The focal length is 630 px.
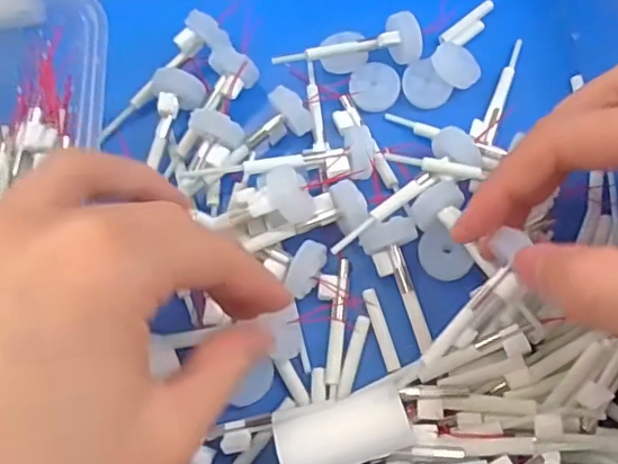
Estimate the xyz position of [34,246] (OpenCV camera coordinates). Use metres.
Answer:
(-0.057, 0.003, 0.139)

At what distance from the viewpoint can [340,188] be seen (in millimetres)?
235

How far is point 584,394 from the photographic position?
0.657 ft

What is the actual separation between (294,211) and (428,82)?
0.279 ft

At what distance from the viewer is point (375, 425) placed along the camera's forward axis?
0.20 metres

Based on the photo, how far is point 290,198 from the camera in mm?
223

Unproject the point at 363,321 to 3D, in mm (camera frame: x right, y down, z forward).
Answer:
(20, 32, 230)

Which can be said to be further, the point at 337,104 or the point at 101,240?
the point at 337,104

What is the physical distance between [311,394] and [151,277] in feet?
0.31

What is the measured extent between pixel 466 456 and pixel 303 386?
0.196 ft

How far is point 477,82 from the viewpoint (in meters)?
0.26

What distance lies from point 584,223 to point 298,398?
124 mm

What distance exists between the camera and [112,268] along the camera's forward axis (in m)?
0.14

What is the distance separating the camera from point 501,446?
19.5cm

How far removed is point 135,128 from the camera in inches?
10.95

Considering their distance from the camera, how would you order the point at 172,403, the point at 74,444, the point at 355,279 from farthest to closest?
the point at 355,279 > the point at 172,403 > the point at 74,444

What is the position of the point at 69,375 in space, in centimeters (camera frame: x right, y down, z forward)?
(-4.6, 2.8, 13.0)

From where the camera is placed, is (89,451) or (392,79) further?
(392,79)

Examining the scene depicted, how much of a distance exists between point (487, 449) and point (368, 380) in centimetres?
4.7

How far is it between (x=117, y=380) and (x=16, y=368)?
1.9 cm

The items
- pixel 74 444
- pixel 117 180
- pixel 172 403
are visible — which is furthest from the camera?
pixel 117 180

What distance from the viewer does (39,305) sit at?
13.2cm

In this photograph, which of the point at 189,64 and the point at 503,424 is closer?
the point at 503,424
